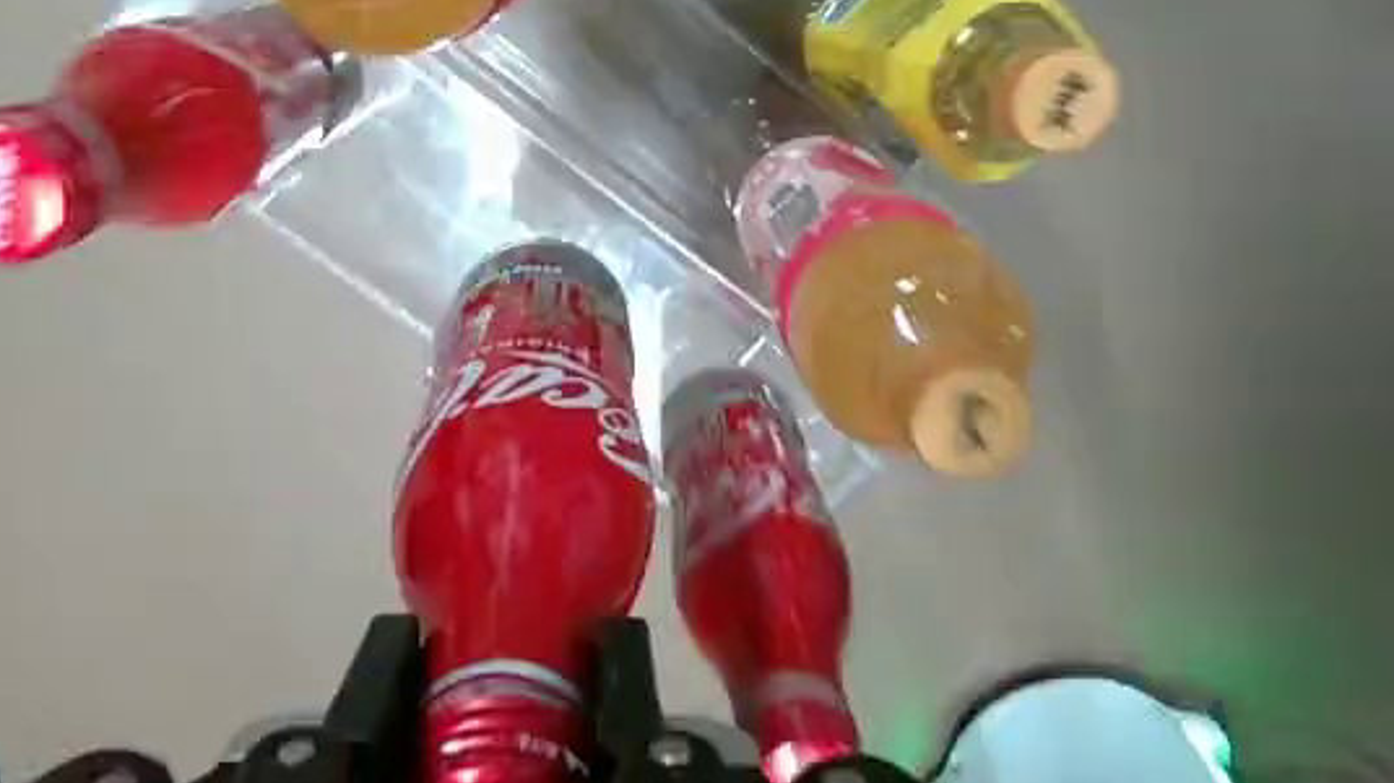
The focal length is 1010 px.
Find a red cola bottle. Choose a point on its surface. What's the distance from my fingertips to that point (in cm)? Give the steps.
Where the fingertips would meet: at (512, 667), depth ≈ 15.6 cm
Red cola bottle: at (526, 518), depth ≈ 16.6 cm
Forward = object depth - fingertip depth = 16.6 - 15.6 = 1.0 cm
Right of the fingertips ≈ 0.2 cm
Down from the fingertips ≈ -2.1 cm
Distance = sqrt(forward^2 + right^2 + down^2) = sqrt(1.0^2 + 0.2^2 + (-2.1)^2) = 2.3 cm
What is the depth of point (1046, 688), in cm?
60.2
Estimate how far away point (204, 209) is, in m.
0.248
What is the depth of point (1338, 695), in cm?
61.1
